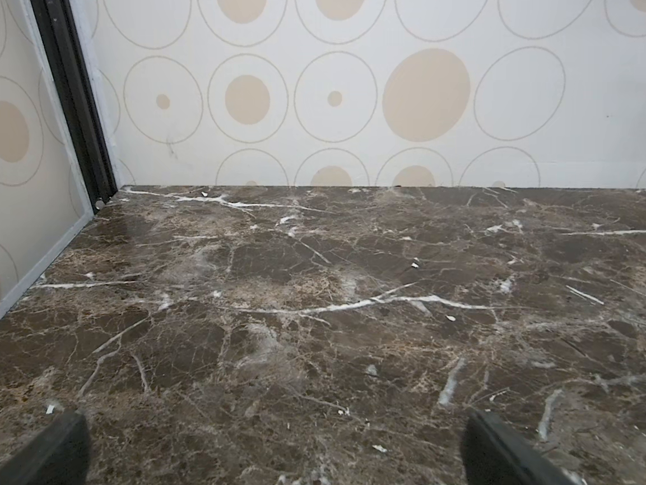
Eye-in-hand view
less depth (the surface at (x=345, y=56) vs the surface at (x=410, y=362)): surface at (x=410, y=362)
less depth (the surface at (x=27, y=316) vs the surface at (x=360, y=145)): surface at (x=27, y=316)
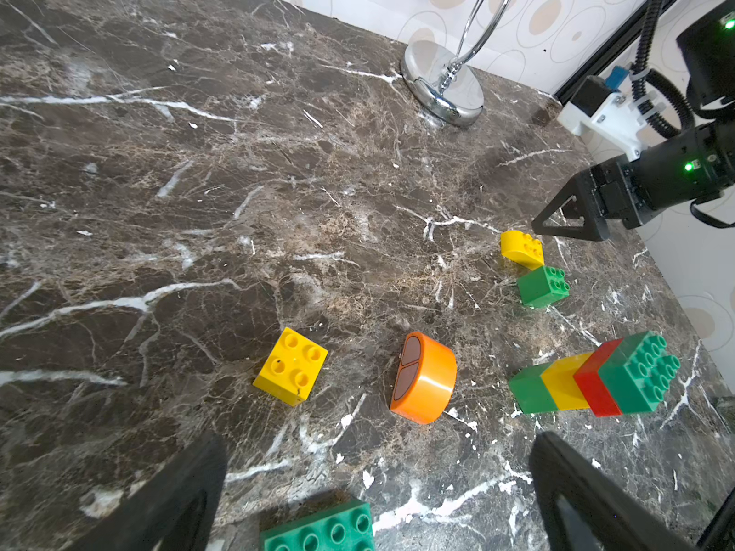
less depth (the yellow square brick seen at (x=290, y=364) vs the surface at (x=214, y=470)): surface at (x=214, y=470)
less depth (the surface at (x=396, y=213) vs the green oblong brick seen at (x=321, y=527)): green oblong brick seen at (x=321, y=527)
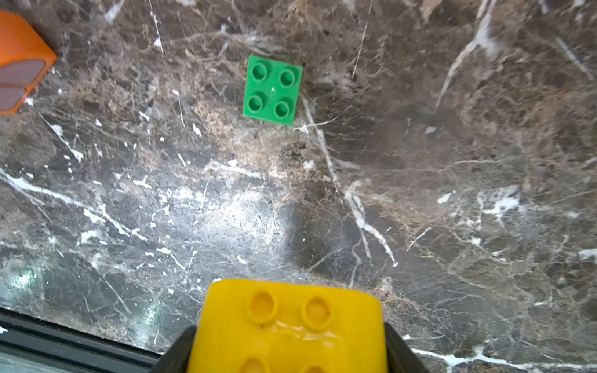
less depth (the surface at (x=36, y=43) vs the surface at (x=203, y=322)): surface at (x=203, y=322)
less depth (the surface at (x=25, y=345) vs the small green square brick seen at (x=272, y=90)): small green square brick seen at (x=272, y=90)
